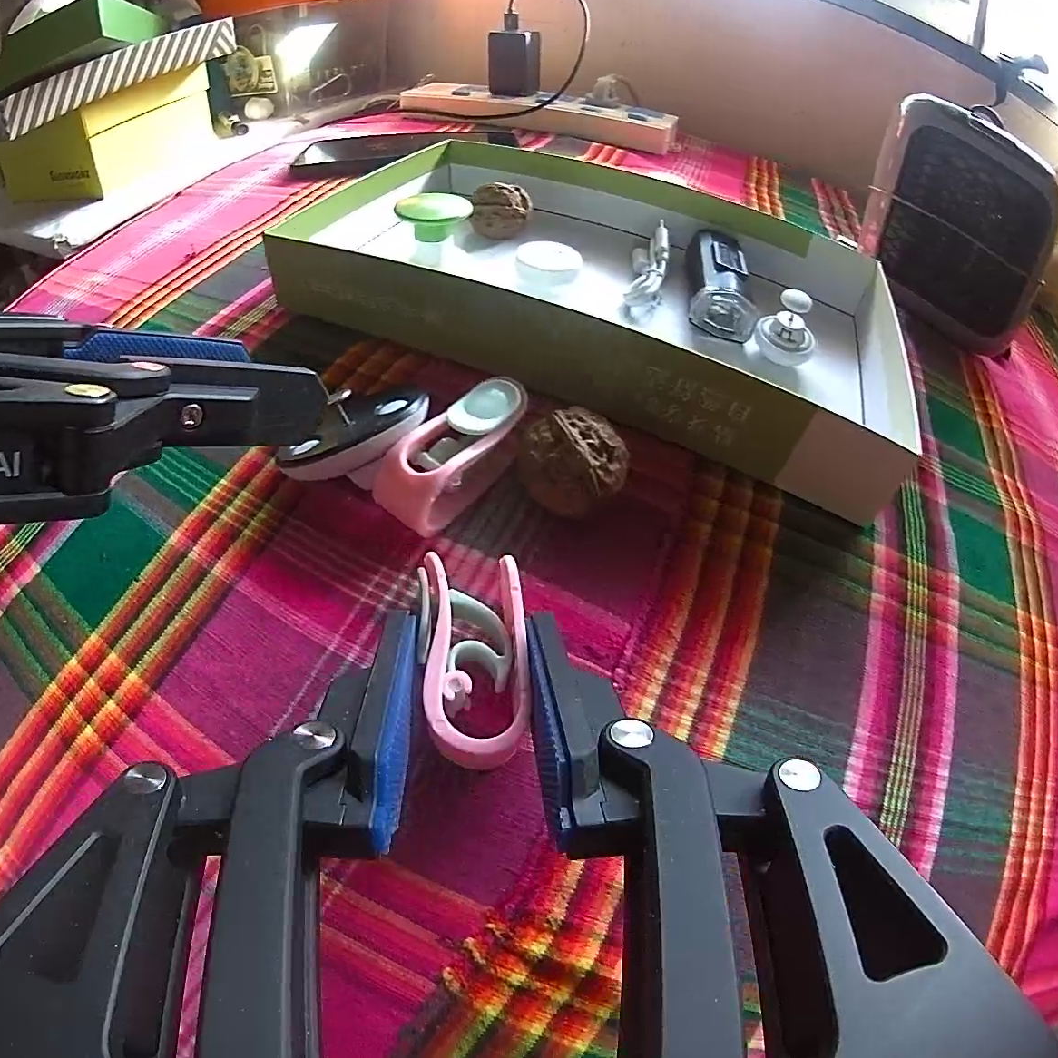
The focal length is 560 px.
If someone slid the brown wrinkled walnut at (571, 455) over to the pink U-shaped plastic clip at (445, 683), would it travel up or down in the frame?
Down
Is a finger opening of 16 mm wide enough for the brown wrinkled walnut? Answer yes or no.
No
